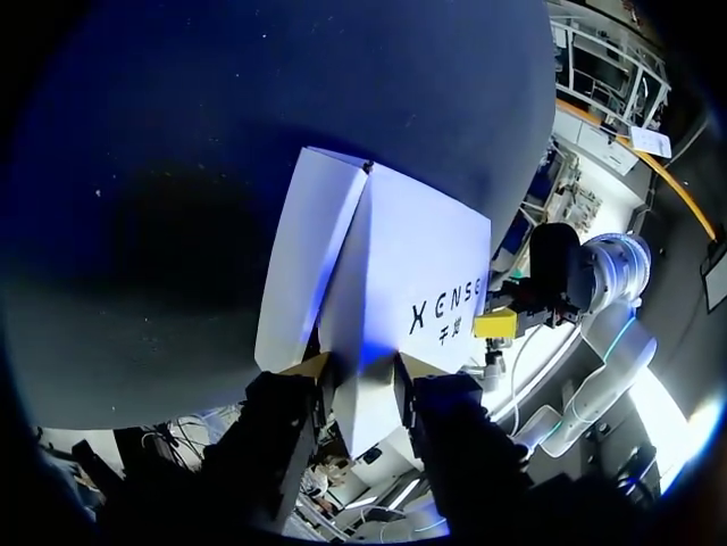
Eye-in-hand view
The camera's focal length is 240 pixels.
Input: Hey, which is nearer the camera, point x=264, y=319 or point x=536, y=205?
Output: point x=264, y=319
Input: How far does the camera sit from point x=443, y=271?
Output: 5.0 in
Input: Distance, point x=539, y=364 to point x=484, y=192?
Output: 194.9 in
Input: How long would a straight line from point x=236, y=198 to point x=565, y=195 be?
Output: 198.3 in
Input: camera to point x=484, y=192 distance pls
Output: 11.0 in
